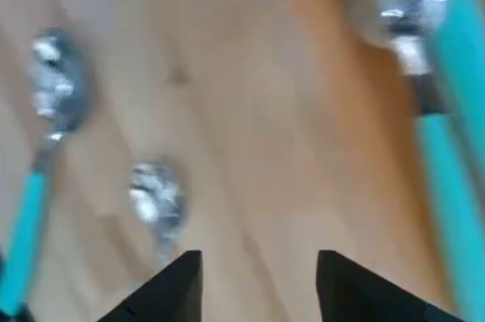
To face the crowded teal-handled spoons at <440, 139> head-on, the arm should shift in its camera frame up.
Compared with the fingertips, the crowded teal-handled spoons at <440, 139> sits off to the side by 69 mm right.
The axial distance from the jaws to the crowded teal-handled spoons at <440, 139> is 65 mm.
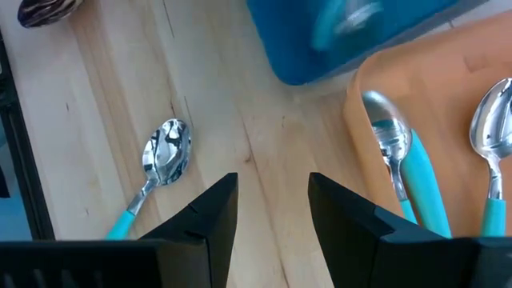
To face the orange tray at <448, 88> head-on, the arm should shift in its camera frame up.
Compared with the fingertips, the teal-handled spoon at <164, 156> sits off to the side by 79 mm left.
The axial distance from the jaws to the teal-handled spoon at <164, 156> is 83 mm.
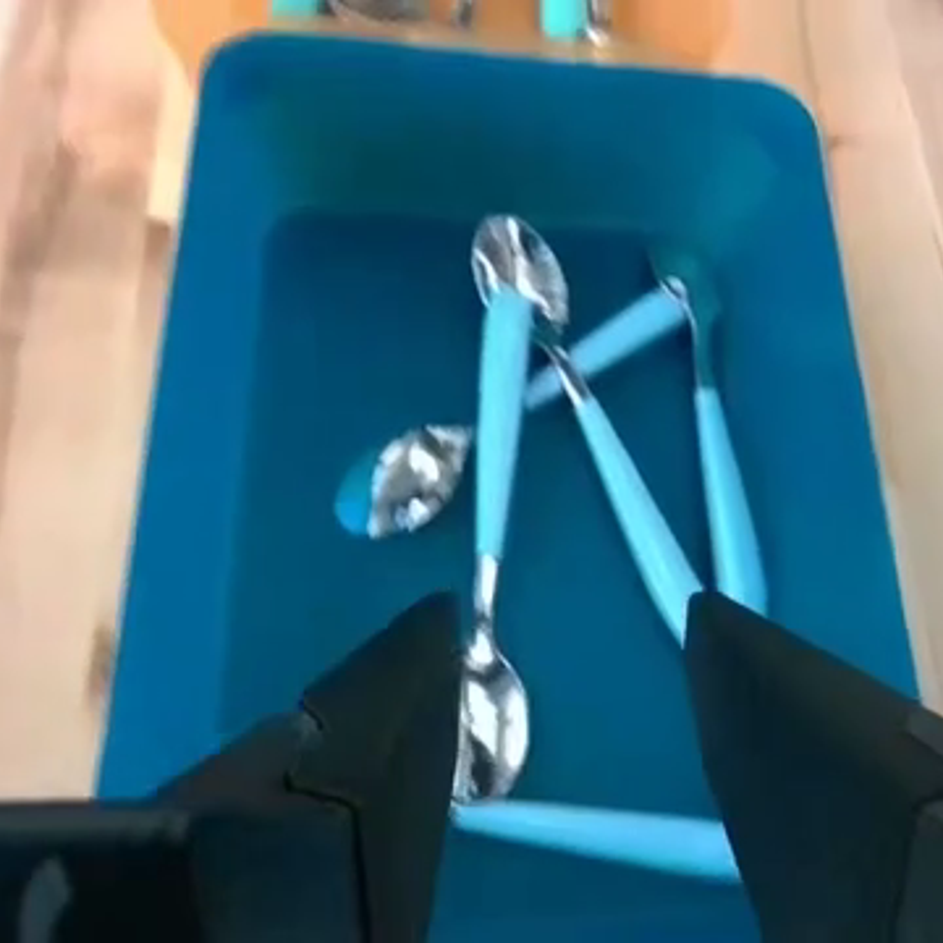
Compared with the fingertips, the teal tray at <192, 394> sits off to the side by 93 mm left.
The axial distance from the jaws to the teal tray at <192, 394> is 124 mm.
